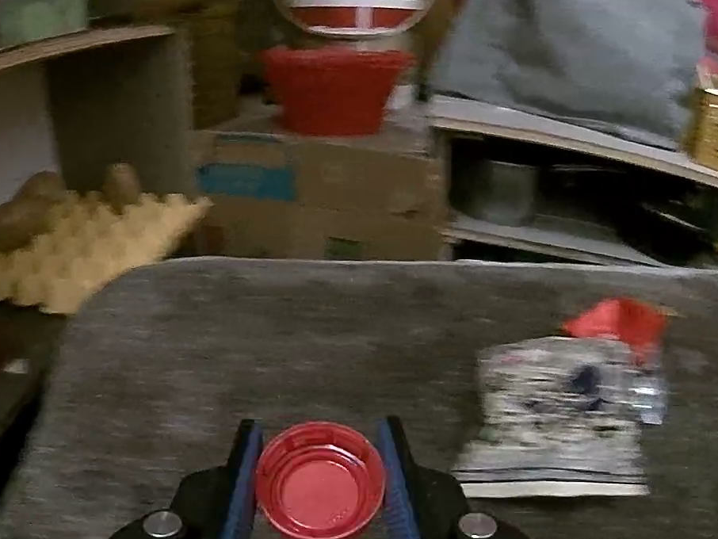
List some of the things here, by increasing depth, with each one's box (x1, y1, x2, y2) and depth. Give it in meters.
- red plastic bucket: [262, 47, 414, 136]; 0.655 m
- cardboard box: [192, 108, 447, 260]; 0.685 m

